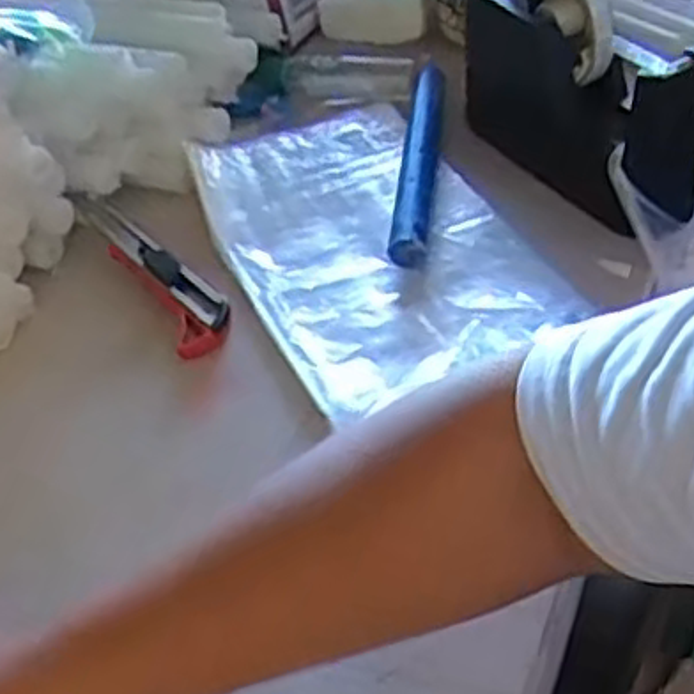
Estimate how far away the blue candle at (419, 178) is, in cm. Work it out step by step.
Edges: (434, 65), (404, 267)
True span ≈ 13.0 cm
Span in the image = √((434 − 404)² + (267 − 65)²) = 204 px
Focal length ≈ 1000 px
Distance from the camera = focal length × true span ÷ span in the image = 1000 × 13.0 ÷ 204 = 63.7 cm
